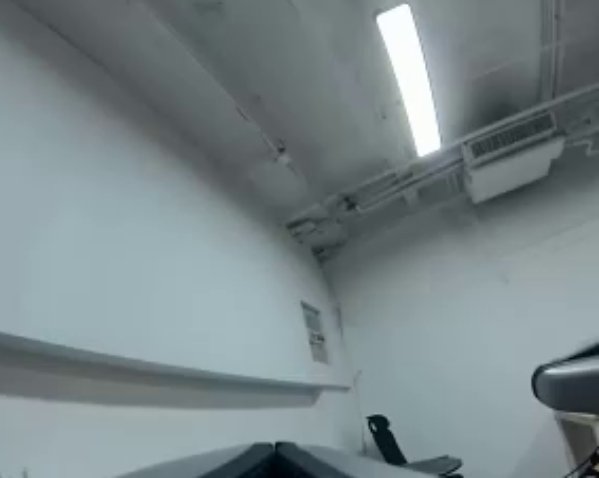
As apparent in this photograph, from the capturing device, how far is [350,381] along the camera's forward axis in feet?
10.453

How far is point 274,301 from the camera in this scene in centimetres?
239.2

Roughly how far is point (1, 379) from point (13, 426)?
156 mm

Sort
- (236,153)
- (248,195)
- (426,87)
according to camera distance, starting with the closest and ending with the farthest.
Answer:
(426,87) < (236,153) < (248,195)

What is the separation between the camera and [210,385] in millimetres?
1585

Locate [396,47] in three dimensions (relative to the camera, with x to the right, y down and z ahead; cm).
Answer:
(57.1, -111.7, 174.5)

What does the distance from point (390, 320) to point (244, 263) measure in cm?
197.9

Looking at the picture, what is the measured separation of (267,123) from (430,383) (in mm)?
2843

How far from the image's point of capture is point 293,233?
3.555 m

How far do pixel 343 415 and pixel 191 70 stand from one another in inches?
124.43

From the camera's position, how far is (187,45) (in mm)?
1697

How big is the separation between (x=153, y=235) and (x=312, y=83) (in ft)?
5.391

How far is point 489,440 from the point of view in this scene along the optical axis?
2420 mm

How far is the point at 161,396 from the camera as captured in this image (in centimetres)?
125.7

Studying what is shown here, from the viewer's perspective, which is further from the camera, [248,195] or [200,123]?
[248,195]

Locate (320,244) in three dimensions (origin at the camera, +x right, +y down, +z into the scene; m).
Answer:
(0.264, 0.062, 3.978)

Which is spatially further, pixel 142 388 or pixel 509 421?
pixel 509 421

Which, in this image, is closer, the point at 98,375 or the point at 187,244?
the point at 98,375

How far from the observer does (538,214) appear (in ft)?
10.372

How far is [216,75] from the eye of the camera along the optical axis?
1.918 m

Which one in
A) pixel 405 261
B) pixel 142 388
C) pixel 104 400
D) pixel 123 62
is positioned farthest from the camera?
pixel 405 261

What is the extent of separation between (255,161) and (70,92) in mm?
1514

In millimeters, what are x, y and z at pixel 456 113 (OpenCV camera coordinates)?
(1393, -1145, 2716)
